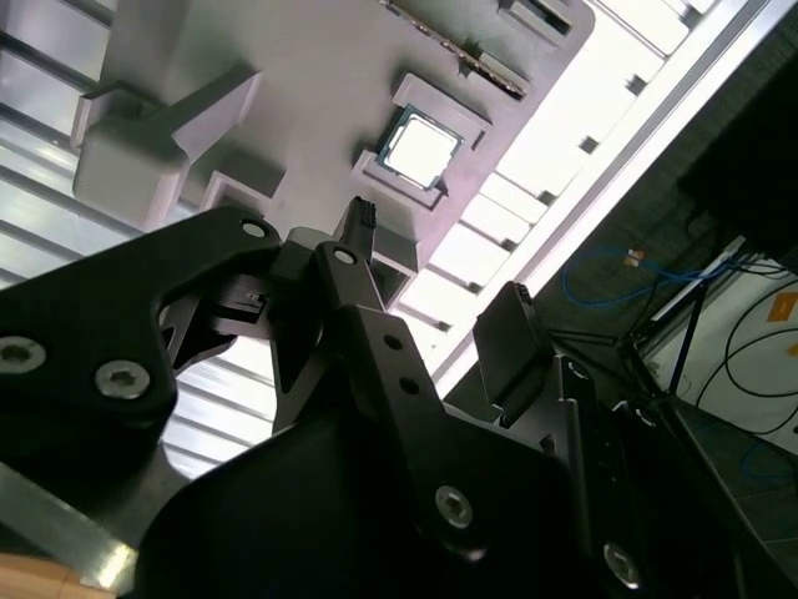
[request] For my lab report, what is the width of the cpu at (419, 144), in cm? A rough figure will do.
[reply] It measures about 4cm.
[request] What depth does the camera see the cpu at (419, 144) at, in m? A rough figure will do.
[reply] I'd estimate 0.28m.
